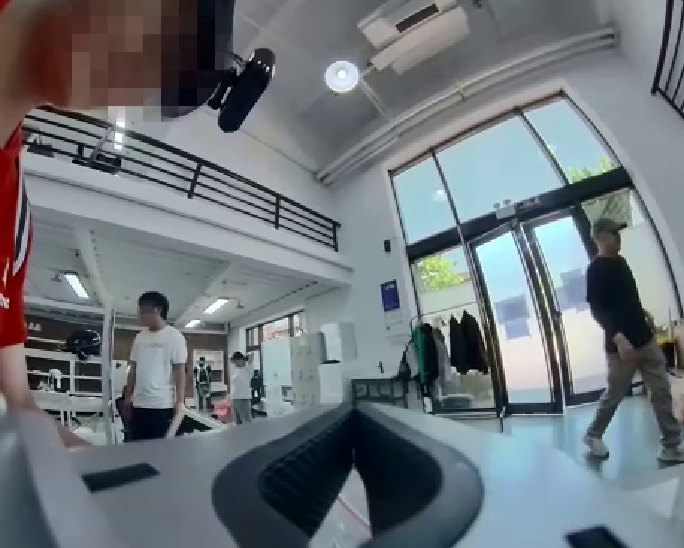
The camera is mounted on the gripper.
measured depth of the surface at (x=390, y=377) (m):
2.84
range the surface at (x=390, y=377) to the surface at (x=390, y=248) (m):
1.93
depth at the surface at (x=277, y=253) (m):
3.05
the surface at (x=311, y=90) range from camera (m):
3.64
